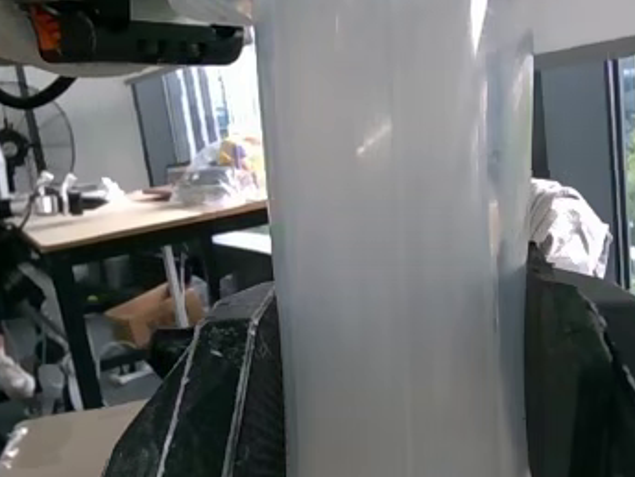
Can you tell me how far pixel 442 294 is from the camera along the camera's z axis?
0.080m

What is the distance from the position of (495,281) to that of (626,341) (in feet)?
0.056

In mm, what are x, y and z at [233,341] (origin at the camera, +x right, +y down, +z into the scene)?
(-9, 11, 78)

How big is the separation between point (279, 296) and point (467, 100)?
32 mm

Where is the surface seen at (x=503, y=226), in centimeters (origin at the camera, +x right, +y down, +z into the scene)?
(2.1, -0.1, 8.3)

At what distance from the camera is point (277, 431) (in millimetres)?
83

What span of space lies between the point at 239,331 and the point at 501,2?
4.6 centimetres

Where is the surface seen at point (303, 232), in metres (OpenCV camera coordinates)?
(-0.002, -0.001, 0.084)

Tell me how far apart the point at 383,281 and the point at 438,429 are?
18 mm

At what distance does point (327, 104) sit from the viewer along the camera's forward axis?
8.0 cm

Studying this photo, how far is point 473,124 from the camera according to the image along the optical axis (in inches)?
3.14

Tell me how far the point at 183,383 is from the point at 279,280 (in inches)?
0.83

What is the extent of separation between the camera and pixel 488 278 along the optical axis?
82 millimetres

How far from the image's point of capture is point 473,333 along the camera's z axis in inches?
3.20

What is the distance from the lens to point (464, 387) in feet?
0.268

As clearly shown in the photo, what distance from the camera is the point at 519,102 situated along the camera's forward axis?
3.28 inches

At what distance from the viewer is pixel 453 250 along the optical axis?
0.080 metres
